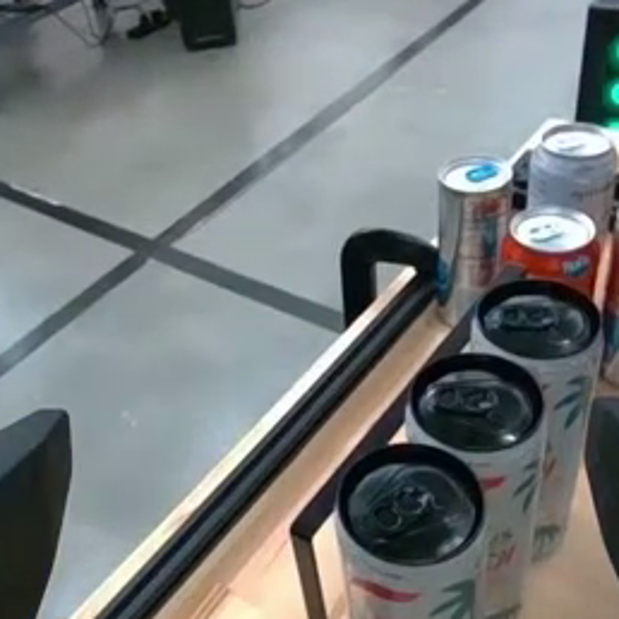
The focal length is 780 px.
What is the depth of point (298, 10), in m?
3.756
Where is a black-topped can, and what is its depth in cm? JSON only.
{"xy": [536, 327], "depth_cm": 35.4}
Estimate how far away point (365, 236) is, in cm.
69.0
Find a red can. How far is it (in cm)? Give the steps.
Location: (553, 243)
Endpoints: (510, 235), (599, 257)
Size in pixels = sqrt((599 - 510)**2 + (257 - 235)**2) = 92 px
Physical size ~ 5.9 cm
Distance = focal length * physical size / size in pixels = 780 * 5.9 / 92 = 50.0 cm
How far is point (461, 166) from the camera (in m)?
0.581
